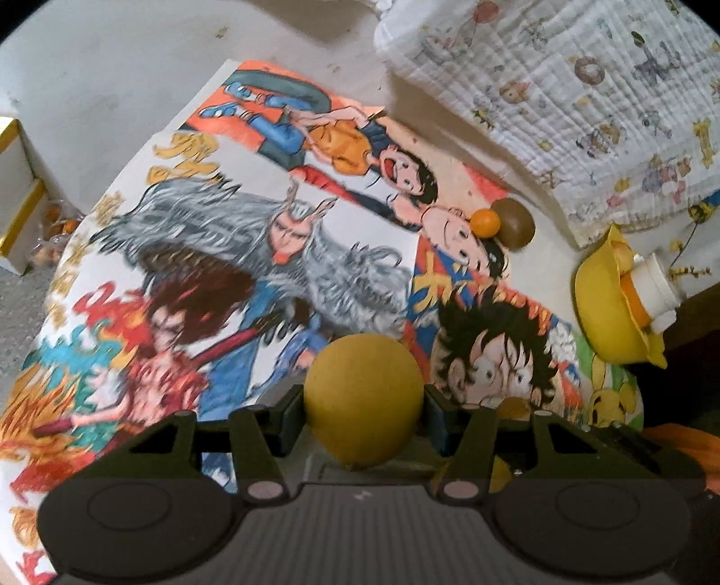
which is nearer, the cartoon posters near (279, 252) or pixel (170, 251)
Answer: Pixel (170, 251), it seems.
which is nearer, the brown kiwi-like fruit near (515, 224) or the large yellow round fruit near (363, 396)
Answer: The large yellow round fruit, it seems.
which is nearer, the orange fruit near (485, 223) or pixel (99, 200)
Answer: Pixel (99, 200), it seems.
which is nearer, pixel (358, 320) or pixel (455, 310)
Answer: Pixel (358, 320), it seems.
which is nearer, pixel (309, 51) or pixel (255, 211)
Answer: Pixel (255, 211), it seems.
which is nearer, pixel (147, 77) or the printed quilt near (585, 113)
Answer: The printed quilt near (585, 113), it seems.
